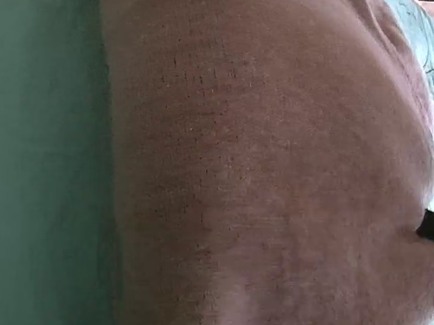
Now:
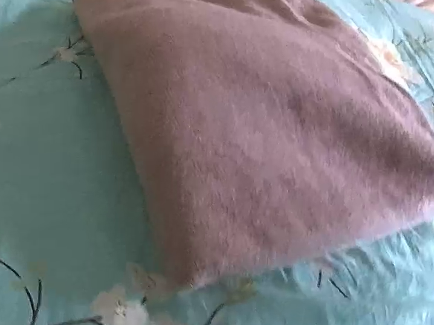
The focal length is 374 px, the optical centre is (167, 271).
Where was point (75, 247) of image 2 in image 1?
out of view
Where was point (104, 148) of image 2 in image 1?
[55, 125]
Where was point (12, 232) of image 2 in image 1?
out of view
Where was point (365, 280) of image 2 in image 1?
out of view
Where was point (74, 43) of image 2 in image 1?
out of view
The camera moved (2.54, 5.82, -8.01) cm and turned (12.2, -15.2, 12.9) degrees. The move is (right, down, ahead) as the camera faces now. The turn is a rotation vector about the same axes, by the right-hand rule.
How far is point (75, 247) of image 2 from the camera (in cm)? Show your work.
Same point in image 1: out of view, so can't triangulate
Estimated depth ≈ 18.7 cm
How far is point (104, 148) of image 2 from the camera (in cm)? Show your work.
Same point in image 1: (55, 125)
Lens distortion: too large to triangulate
Estimated depth ≈ 22.3 cm
